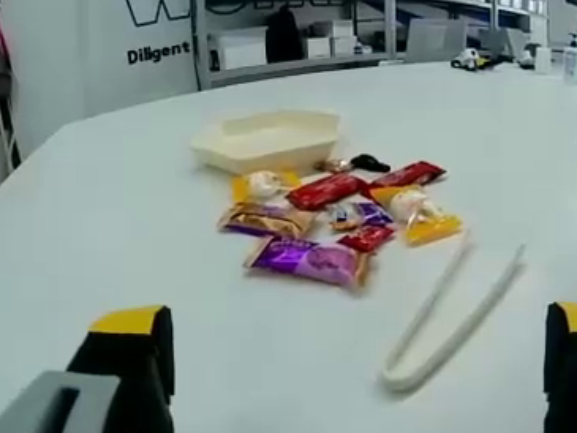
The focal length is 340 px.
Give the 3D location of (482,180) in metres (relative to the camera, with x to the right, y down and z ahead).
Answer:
(0.209, -0.034, 0.317)

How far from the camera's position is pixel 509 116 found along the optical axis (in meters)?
0.516

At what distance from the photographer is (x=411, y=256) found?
23.7cm

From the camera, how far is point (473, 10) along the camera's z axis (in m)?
2.670

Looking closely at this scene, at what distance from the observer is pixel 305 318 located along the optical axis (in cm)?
20.3

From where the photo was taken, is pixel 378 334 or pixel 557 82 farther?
pixel 557 82

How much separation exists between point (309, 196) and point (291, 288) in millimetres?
107

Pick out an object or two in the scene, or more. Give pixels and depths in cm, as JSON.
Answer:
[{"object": "cream tray", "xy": [269, 139], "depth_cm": 49.2}]

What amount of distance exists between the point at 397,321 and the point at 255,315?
88 millimetres

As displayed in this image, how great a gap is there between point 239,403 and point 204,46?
214.0 centimetres

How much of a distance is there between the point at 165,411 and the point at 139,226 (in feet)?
0.907

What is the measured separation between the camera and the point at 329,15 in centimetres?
260.2

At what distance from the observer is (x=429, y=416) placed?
13.1cm

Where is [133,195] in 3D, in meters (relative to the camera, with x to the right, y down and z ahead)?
(-0.196, -0.019, 0.388)

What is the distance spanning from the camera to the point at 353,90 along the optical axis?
2.661 feet

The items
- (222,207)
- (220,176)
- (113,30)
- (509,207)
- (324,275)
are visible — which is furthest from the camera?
(113,30)

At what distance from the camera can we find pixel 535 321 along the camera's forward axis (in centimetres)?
15.7

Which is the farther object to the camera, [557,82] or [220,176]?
[557,82]
